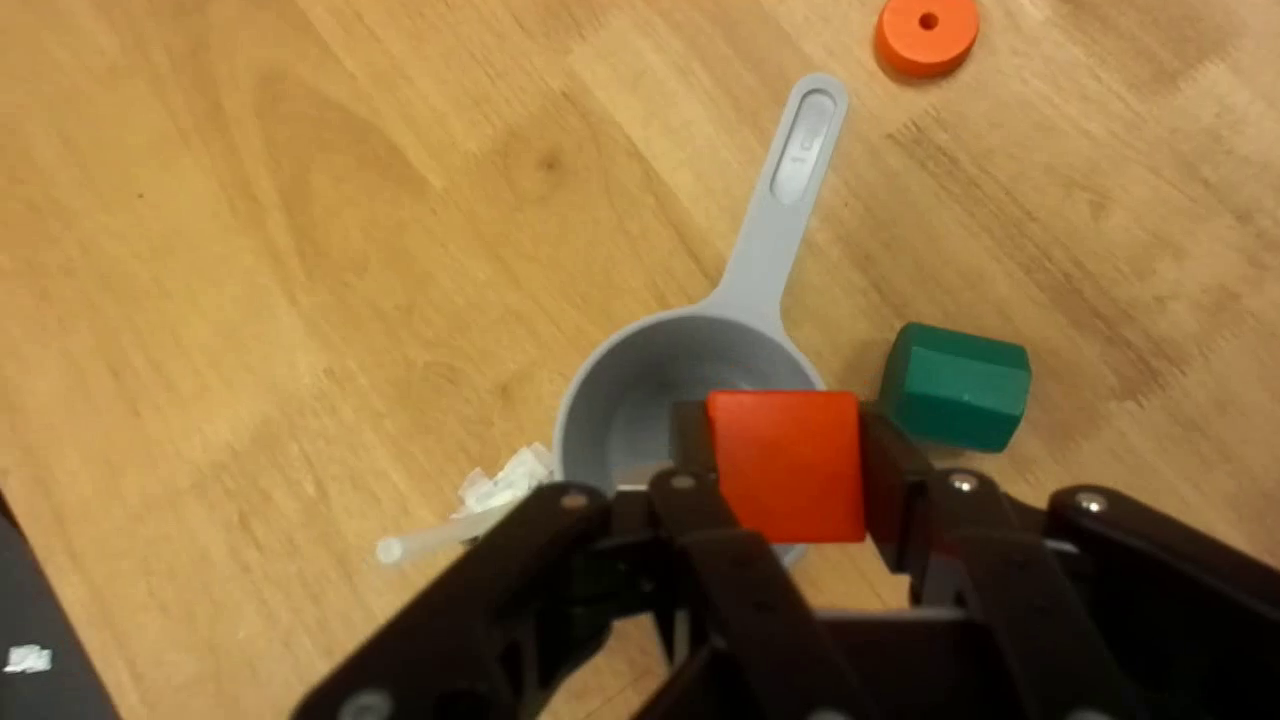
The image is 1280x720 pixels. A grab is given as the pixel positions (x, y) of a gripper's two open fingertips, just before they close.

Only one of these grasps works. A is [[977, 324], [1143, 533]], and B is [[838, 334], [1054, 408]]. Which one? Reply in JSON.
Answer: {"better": "B", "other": "slips"}

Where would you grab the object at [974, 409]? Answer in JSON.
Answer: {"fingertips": [[851, 373], [1027, 415]]}

